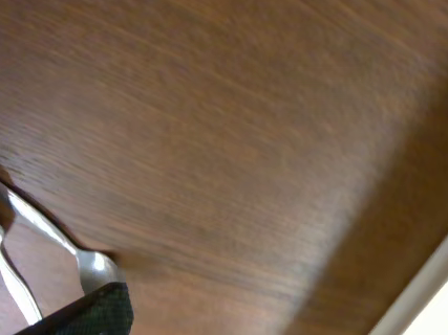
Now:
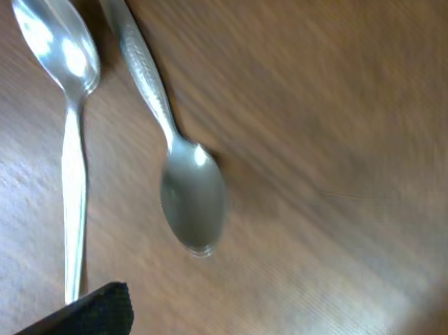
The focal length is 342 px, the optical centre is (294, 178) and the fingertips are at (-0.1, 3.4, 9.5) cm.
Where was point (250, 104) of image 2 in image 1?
[120, 219]
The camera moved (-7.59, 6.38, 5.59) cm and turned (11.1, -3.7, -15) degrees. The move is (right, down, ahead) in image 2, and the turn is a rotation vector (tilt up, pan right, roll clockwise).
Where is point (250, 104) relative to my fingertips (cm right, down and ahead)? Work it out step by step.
Same point in image 1: (120, 219)
Lens distortion: small
Without the rotation = (120, 219) rotated by (-11.1, 3.7, 15) degrees = (129, 241)
Shift in y = 241 − 104 = 137 px
Pixels from centre = 241 − 178 = 63 px
Depth = (focal length × move down − pixels from centre × move ahead) ÷ shift = (342 × 6.38 − 63 × 5.59) ÷ 137 = (2181.96 − 352.17) ÷ 137 = 1829.79 ÷ 137 = 13.4 cm
Right of the camera = (x − centre x) × depth ÷ focal length = (250 − 294) × 13.4 ÷ 342 = -1.7 cm
Down from the camera = (y − centre y) × depth ÷ focal length = (104 − 178) × 13.4 ÷ 342 = -2.9 cm
Offset = (right, down, depth) − fingertips = (-1.7, -2.9, 13.4) − (-0.1, 3.4, 9.5) = (-1.6, -6.3, 3.9) cm
Between the fingers? no
